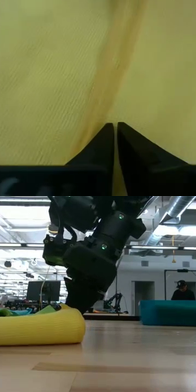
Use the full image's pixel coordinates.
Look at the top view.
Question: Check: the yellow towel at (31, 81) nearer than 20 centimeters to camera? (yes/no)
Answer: Yes.

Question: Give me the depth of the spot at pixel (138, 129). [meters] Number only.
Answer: 0.120

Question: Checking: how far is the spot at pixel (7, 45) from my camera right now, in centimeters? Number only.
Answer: 11.9

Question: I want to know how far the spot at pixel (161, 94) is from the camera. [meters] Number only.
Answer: 0.132

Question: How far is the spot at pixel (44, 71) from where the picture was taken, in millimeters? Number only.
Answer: 119

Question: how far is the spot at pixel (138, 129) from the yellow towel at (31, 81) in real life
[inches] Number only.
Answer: 3.1

